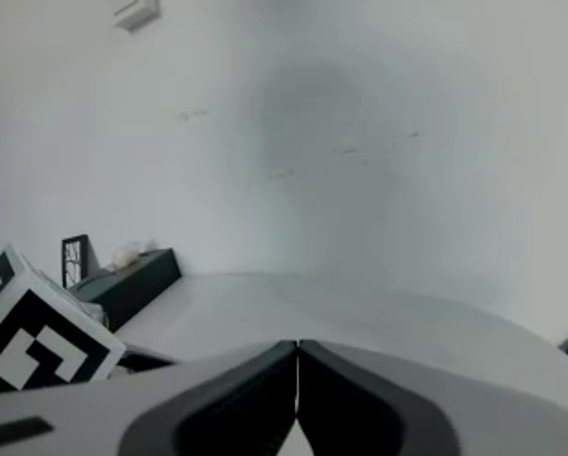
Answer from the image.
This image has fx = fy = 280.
please estimate depth for the spot at pixel column 533, row 362
(in millimetres) Answer in JSON.
=> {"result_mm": 173}
Which lies at a shorter distance from the camera: the spot at pixel column 356, row 237 or the spot at pixel column 71, row 239? Answer in JSON.
=> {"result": "spot at pixel column 356, row 237"}
Let me check the distance from the spot at pixel column 390, row 21 to the spot at pixel column 356, row 237. (in millimetres) Answer in JSON.
=> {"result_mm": 359}
which is nearer, the spot at pixel column 480, row 202 or the spot at pixel column 382, row 329
Answer in JSON.
=> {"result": "spot at pixel column 382, row 329"}
How far off is the spot at pixel column 382, row 329 from the spot at pixel column 118, row 10? (in millimetres) Answer in JSON.
=> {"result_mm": 687}
Given the spot at pixel column 118, row 10 and the spot at pixel column 390, row 21, return the one closer to the camera. Answer in JSON.
=> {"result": "spot at pixel column 390, row 21"}
